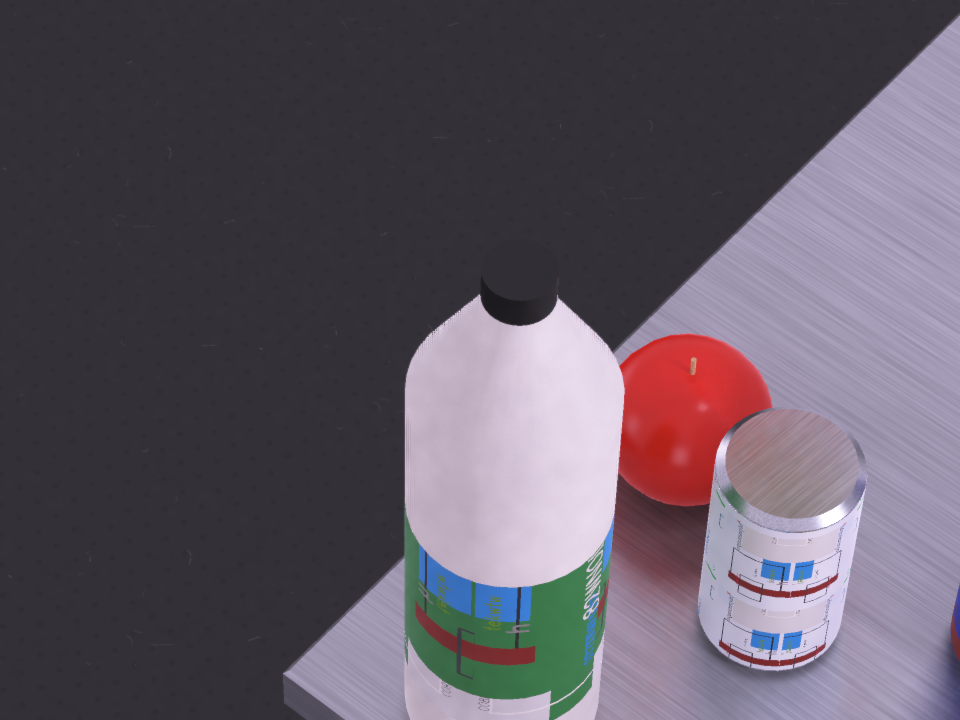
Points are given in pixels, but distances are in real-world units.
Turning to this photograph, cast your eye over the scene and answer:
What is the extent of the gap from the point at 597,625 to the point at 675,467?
12.2cm

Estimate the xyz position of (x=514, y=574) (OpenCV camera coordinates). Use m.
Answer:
(0.014, 0.088, 1.471)

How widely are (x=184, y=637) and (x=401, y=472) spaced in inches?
8.66

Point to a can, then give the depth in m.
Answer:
[780,537], 1.546 m

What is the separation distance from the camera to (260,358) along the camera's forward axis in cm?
283.6

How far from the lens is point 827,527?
5.068 feet

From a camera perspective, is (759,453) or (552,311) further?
(759,453)

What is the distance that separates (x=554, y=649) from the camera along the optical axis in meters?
1.526

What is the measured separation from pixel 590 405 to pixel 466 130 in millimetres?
1576

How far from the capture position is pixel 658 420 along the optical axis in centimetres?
163.9

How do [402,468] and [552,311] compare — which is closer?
[552,311]

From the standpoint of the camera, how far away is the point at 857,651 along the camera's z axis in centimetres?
164.5

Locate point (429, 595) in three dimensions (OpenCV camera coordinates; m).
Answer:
(-0.021, 0.099, 1.511)

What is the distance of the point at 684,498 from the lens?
65.25 inches

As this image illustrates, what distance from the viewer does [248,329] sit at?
2853 millimetres

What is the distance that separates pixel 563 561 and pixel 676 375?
0.196 m

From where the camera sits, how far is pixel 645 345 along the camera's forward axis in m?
1.671
